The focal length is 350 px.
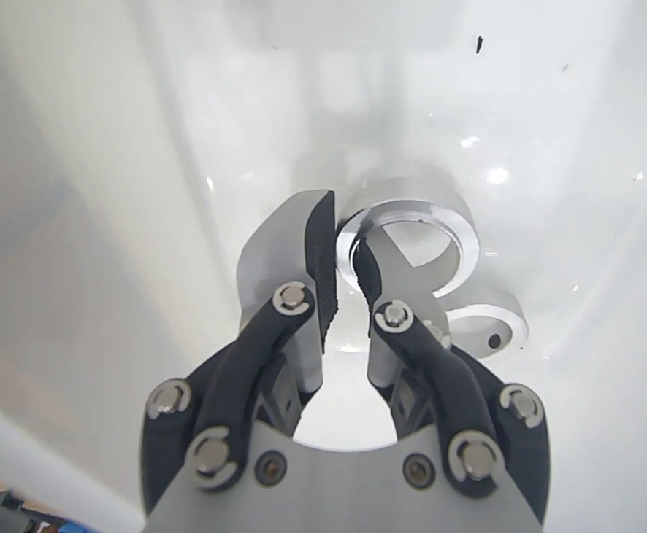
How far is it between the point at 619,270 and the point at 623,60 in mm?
97

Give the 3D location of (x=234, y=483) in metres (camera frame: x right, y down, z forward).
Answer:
(-0.015, 0.036, 0.061)

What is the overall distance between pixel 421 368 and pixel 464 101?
8.2cm

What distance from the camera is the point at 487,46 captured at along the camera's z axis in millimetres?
91

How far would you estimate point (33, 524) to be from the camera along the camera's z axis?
3.090 metres

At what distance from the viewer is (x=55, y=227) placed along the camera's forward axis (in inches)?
5.38

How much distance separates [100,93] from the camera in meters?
0.116

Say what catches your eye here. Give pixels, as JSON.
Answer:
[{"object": "metal ring", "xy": [435, 219]}, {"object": "smaller metal collar", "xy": [488, 327]}]

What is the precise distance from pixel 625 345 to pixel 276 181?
0.204m

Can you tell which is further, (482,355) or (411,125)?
(482,355)

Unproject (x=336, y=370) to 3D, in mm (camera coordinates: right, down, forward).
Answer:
(8, 63, 223)

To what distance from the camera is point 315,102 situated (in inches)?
4.30

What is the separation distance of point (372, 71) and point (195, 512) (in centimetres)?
11.3

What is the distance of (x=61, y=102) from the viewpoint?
118mm

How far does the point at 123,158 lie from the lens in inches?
5.24

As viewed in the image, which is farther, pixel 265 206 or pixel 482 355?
pixel 482 355

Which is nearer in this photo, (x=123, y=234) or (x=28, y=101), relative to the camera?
(x=28, y=101)

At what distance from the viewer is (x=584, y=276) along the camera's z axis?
0.497 ft
